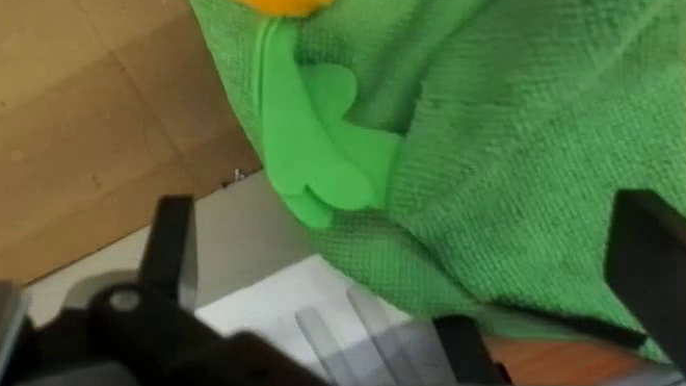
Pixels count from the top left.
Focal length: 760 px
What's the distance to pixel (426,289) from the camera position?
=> approximately 22.7 centimetres
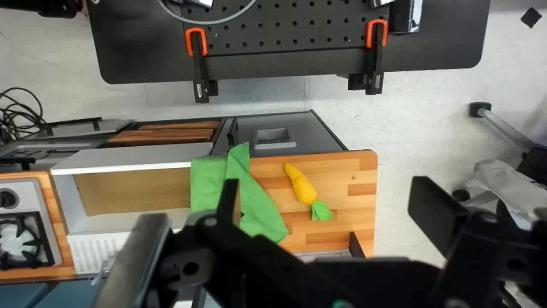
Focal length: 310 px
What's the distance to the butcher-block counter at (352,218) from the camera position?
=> approximately 74.5 centimetres
